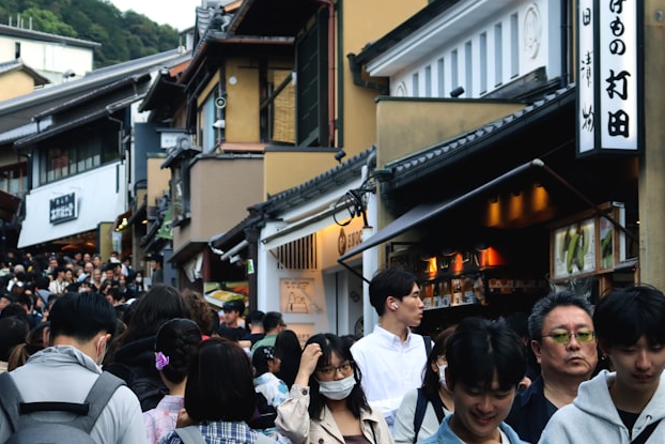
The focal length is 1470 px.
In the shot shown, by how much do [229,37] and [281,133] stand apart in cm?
266

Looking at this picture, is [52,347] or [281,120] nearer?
[52,347]

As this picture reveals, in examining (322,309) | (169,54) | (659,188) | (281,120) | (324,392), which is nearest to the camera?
(324,392)

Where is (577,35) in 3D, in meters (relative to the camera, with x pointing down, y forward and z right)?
(-1.79, 14.26, 2.36)

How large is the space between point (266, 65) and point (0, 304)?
36.1ft

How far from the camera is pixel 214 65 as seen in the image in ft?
111

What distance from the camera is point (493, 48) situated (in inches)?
849

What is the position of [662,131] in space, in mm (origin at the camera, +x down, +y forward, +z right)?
(-854, 13982, 3091)

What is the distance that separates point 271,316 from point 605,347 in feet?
33.4

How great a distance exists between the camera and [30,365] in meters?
5.91

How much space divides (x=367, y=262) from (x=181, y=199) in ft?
45.9

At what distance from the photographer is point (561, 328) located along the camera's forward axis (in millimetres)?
6298

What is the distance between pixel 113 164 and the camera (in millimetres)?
54364

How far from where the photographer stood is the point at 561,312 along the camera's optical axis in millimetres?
6320

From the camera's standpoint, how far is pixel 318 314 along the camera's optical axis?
26418mm

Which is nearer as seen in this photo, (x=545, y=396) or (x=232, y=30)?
(x=545, y=396)

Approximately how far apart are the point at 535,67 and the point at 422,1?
746 centimetres

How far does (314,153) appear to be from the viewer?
26.9 meters

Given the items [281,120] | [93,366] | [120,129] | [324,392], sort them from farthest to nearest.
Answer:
1. [120,129]
2. [281,120]
3. [324,392]
4. [93,366]

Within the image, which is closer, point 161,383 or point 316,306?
point 161,383

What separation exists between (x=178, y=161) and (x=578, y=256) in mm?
19994

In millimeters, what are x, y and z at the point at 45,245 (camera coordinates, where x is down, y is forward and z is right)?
(983, 60854, -11926)

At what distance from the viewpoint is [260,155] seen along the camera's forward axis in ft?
106
